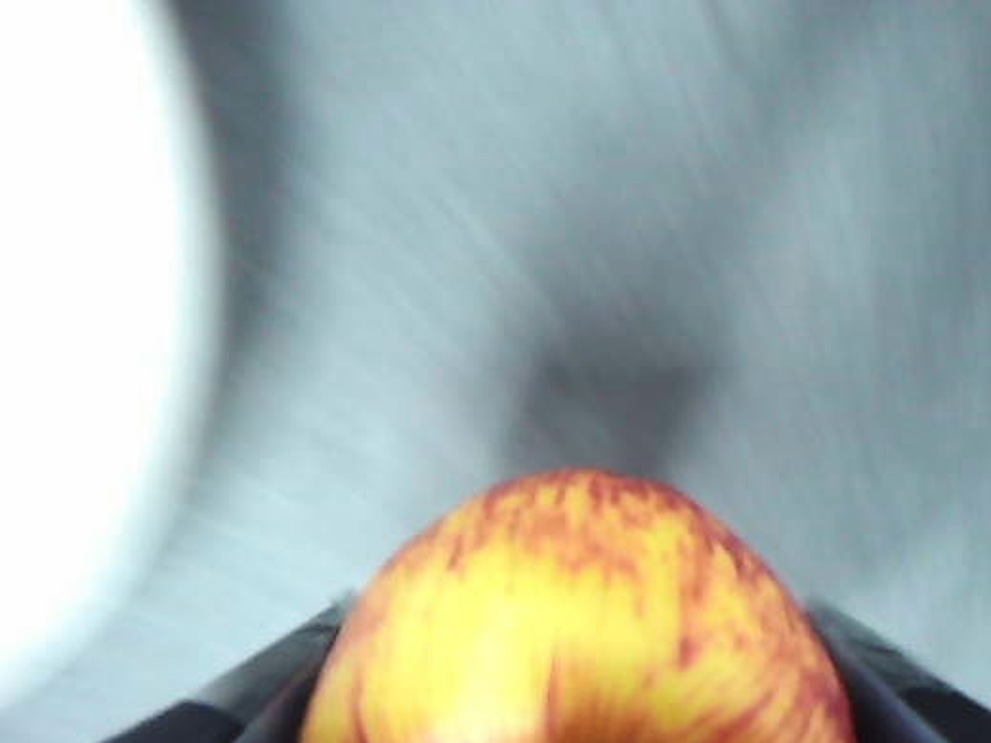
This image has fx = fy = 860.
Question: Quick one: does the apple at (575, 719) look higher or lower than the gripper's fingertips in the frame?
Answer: lower

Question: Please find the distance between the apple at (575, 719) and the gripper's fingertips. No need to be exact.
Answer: 53 mm

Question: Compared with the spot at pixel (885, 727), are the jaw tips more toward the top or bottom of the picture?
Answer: top

